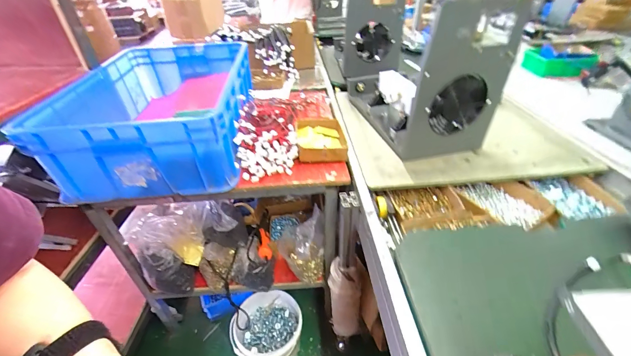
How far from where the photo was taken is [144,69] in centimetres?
104.2

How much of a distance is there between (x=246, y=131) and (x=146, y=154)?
26.3cm

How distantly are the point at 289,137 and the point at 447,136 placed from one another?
41.9 cm

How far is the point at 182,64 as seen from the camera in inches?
41.35

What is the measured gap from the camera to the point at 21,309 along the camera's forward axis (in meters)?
0.24

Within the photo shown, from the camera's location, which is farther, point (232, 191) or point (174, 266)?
point (174, 266)

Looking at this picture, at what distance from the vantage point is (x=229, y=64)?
1.03 m

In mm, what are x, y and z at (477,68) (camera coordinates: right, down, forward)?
(368, -249, 656)

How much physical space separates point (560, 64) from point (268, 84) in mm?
1170

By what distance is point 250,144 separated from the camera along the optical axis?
0.76 metres

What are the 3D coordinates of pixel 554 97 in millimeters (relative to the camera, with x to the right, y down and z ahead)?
(909, -305, 1099)

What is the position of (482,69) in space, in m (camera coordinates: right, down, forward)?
(0.382, -0.247, 0.659)

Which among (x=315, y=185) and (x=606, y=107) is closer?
(x=315, y=185)

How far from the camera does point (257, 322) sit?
1131 millimetres

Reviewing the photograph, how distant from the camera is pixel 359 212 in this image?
673 millimetres

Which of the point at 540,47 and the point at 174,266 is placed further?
the point at 540,47

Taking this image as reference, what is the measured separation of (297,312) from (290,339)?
0.12m

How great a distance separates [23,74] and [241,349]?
42.84 inches

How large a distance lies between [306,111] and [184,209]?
612mm

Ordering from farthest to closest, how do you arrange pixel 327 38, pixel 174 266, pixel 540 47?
pixel 327 38
pixel 540 47
pixel 174 266

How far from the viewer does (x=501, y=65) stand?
25.91 inches

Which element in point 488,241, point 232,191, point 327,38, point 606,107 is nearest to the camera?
point 488,241

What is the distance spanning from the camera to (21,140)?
56.8cm
